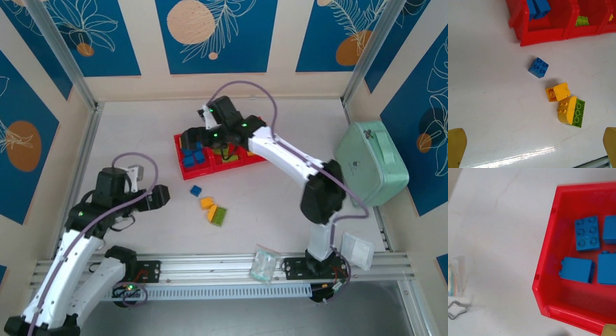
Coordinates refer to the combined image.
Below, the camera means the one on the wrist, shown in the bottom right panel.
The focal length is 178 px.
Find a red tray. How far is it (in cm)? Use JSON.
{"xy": [545, 264], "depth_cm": 23.3}
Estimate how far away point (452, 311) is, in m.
0.43
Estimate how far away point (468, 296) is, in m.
0.41
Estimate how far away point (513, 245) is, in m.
0.36
